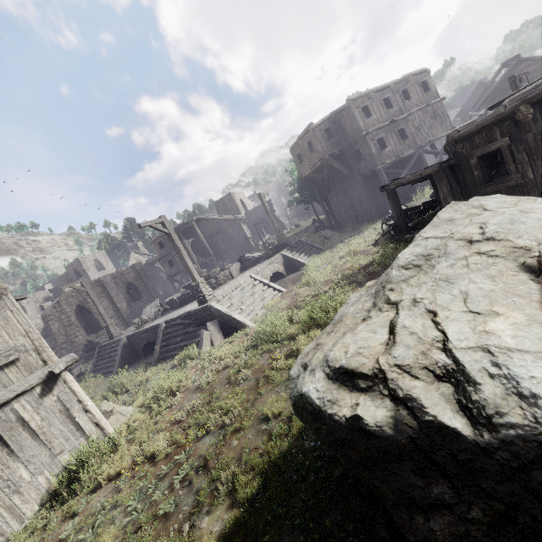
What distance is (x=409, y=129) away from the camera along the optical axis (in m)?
22.5

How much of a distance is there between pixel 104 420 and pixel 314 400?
318 inches

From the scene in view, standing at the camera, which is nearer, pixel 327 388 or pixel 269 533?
pixel 327 388

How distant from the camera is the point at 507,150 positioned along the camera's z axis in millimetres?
7941

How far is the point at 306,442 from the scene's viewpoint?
442cm

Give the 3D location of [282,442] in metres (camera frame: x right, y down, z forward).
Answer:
(0.20, 2.94, 4.65)

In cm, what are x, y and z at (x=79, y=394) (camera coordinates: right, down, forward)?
(-536, 344, 757)

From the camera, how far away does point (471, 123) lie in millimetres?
8484

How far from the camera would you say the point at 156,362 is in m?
13.4

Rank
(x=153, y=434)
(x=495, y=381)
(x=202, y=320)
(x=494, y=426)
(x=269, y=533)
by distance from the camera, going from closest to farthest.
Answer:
(x=494, y=426)
(x=495, y=381)
(x=269, y=533)
(x=153, y=434)
(x=202, y=320)

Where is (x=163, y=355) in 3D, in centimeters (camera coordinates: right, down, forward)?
(-539, 421, 1354)

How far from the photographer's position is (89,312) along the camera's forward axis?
32438 mm

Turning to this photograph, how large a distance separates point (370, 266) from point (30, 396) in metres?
11.6

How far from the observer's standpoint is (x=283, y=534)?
3.30 meters

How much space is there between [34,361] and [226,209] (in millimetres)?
46532

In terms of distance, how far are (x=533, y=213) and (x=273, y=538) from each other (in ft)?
18.4

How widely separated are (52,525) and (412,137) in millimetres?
28460

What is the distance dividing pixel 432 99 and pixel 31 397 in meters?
31.7

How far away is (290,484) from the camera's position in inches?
153

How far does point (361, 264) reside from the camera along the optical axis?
12.7 meters

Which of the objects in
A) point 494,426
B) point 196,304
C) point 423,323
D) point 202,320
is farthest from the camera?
point 196,304

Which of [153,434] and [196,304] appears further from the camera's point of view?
[196,304]

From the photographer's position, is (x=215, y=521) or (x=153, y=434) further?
(x=153, y=434)
